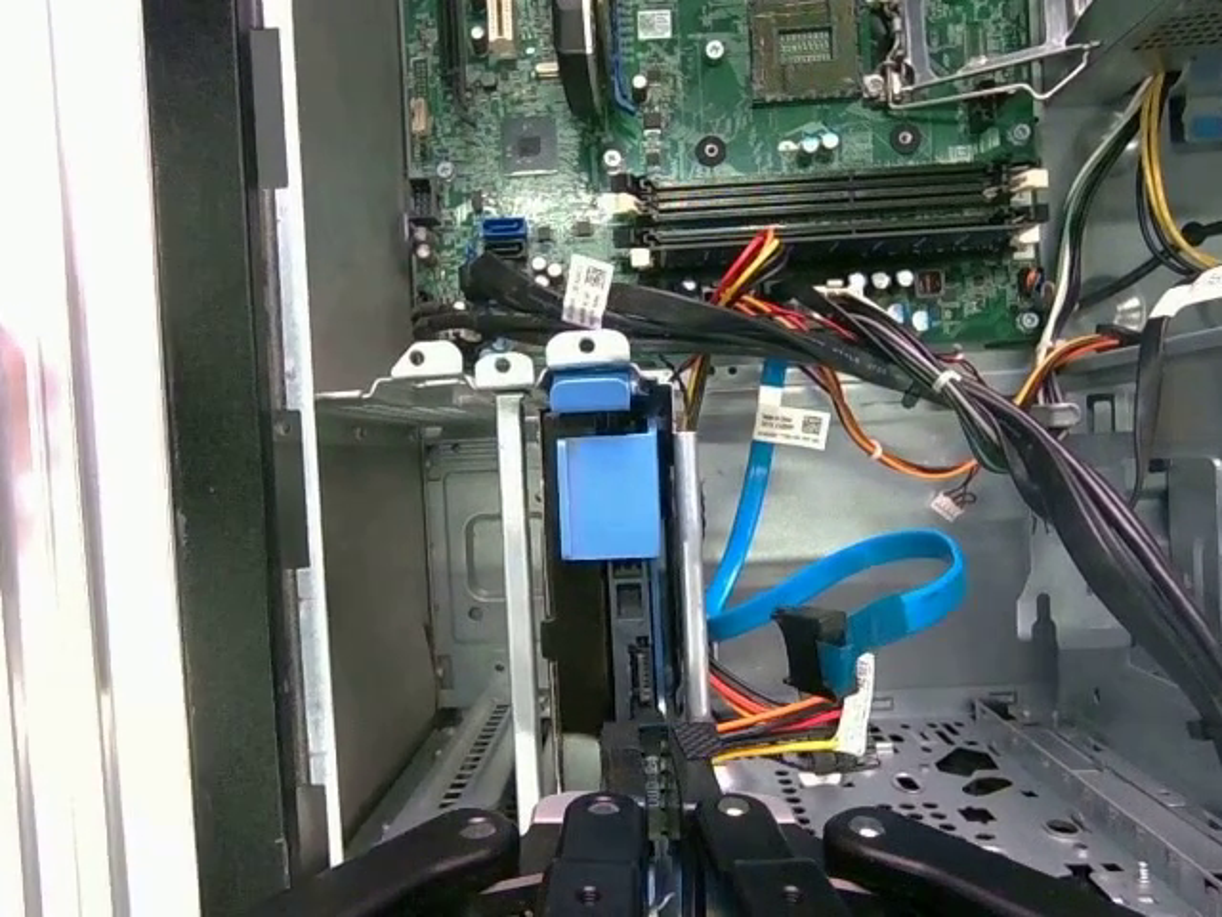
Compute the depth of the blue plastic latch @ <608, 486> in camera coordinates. 160 millimeters
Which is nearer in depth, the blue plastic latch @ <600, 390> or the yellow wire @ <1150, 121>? The blue plastic latch
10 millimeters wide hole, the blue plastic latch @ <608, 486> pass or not No
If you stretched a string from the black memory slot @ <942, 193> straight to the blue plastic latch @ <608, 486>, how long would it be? 208 millimeters
